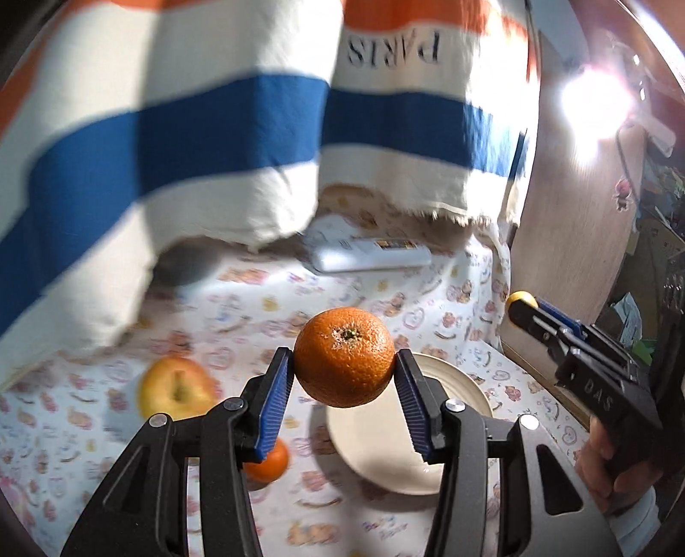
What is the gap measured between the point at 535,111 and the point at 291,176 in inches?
12.04

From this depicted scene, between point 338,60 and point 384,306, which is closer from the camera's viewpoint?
point 338,60

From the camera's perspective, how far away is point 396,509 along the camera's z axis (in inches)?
6.94

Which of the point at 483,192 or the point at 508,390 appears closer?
the point at 483,192

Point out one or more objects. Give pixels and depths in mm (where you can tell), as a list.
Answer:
- cream plate [466, 392]: 293 mm
- yellow apple [177, 387]: 197 mm
- small tangerine [268, 462]

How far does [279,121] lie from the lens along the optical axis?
0.427 feet

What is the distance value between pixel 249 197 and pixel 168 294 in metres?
0.134

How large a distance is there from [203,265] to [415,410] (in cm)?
22.2

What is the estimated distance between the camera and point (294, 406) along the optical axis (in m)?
0.281

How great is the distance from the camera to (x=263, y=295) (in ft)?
0.807

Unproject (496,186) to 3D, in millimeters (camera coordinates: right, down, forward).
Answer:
(164, -105, 227)

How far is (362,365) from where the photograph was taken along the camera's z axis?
10.3 centimetres

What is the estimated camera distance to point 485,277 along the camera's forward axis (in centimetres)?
40.0

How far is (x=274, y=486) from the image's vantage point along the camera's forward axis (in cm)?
19.0

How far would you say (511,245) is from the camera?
38.4cm

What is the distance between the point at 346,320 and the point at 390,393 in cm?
22.4

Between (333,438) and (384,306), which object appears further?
(384,306)

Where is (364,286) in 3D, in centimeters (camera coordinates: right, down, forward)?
(2.6, 0.1, 29.5)
